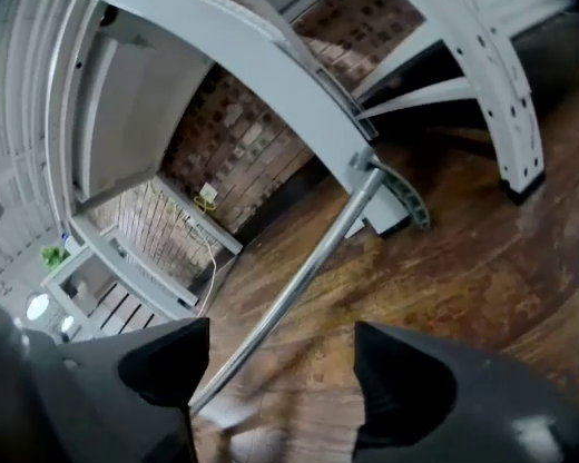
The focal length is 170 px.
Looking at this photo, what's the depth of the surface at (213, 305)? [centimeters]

63.8

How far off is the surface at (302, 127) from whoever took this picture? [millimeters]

168

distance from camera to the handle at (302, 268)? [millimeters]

149

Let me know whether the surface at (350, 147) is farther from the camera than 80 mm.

Yes.

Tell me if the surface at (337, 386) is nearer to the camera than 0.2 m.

Yes.

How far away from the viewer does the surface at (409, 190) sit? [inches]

6.1

